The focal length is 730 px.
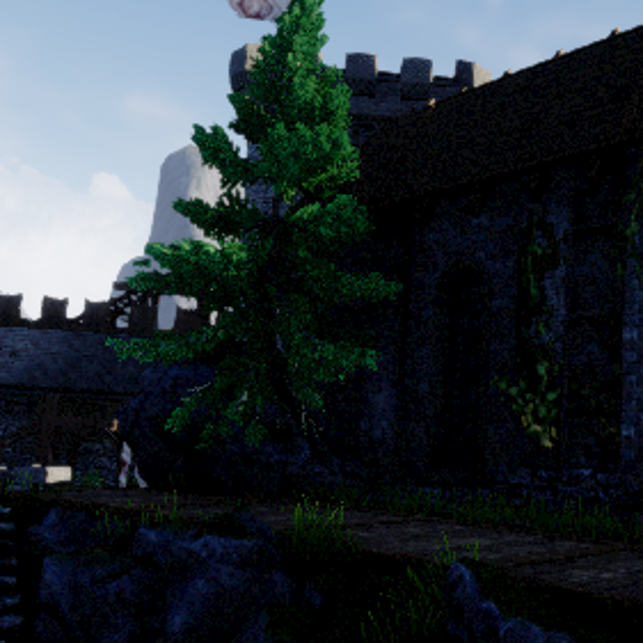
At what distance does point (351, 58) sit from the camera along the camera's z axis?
34.0 metres

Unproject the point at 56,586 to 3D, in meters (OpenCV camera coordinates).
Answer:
(-2.50, 2.60, 7.49)

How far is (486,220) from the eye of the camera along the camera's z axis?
13546mm

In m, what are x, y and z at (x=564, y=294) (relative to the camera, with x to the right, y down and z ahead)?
(4.05, -0.44, 11.70)

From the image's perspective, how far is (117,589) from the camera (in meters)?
7.04

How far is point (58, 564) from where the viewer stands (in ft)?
25.1

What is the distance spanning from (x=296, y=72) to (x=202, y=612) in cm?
1051

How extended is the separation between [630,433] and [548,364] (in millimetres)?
1850

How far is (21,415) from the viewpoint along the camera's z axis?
117 feet

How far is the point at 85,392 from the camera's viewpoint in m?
35.4

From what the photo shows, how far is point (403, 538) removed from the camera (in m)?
7.67

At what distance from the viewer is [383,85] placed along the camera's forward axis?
112ft

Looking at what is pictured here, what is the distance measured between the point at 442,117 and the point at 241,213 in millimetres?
5472

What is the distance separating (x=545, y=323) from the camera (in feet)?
39.0

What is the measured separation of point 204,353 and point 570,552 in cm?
948

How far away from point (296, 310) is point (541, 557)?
7.55 meters

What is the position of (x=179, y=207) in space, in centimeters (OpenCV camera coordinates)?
(-241, -200, 1396)
